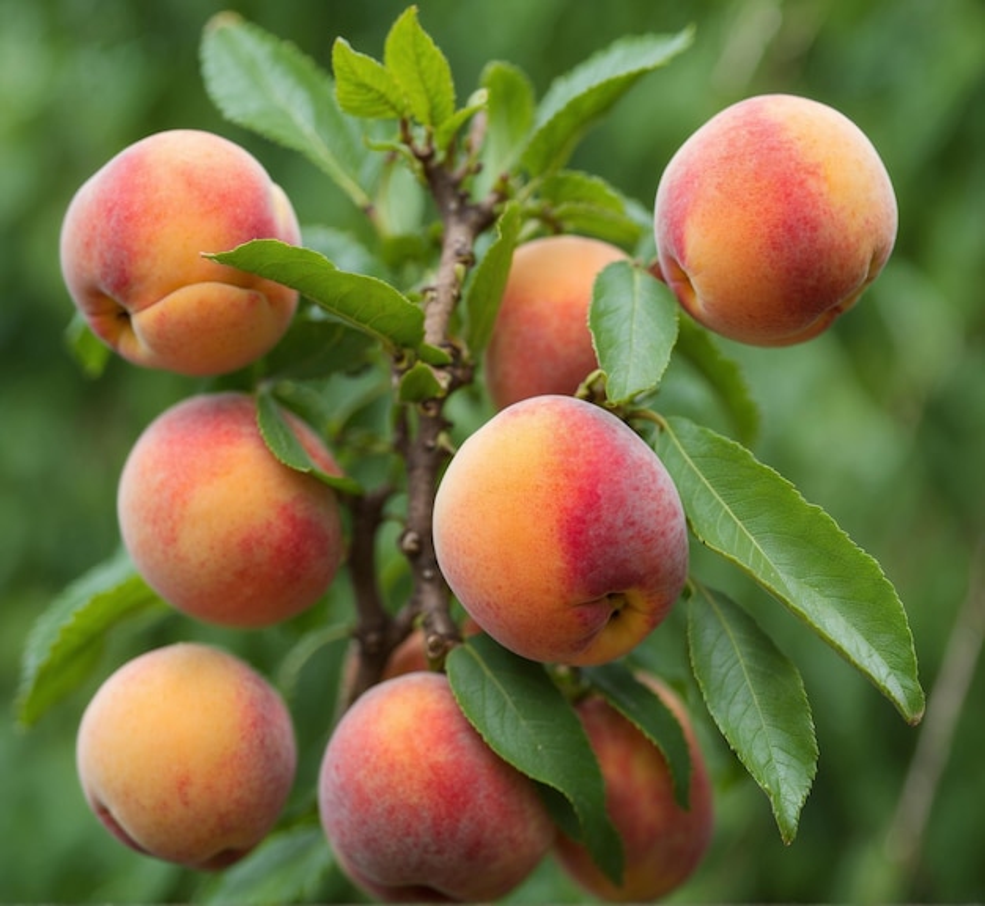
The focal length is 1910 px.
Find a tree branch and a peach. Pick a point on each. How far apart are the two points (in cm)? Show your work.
Tree branch: pixel (422, 449), depth ≈ 54.3 cm
Peach: pixel (560, 530), depth ≈ 47.8 cm
Difference across the image ≈ 4.2 cm
Depth difference = 54.3 - 47.8 = 6.5 cm
Total distance = √(difference across the image² + depth difference²) = √(4.2² + 6.5²) = 7.7 cm
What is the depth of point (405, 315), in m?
0.518
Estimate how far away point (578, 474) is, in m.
0.480
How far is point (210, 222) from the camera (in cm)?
51.8
